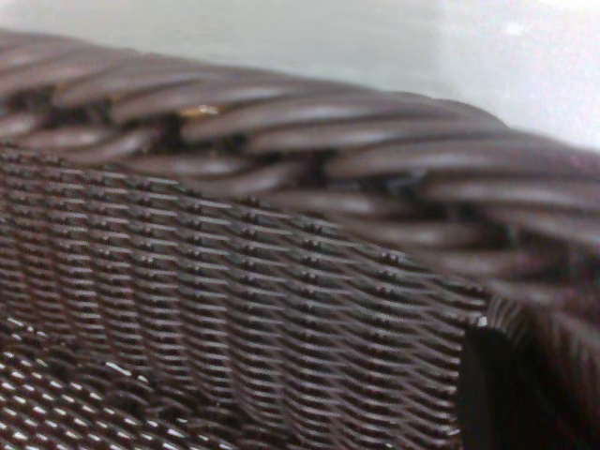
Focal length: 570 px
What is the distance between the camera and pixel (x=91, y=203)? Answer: 0.240 m
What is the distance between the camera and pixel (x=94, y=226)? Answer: 0.242 m
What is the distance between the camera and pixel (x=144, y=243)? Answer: 0.236 m
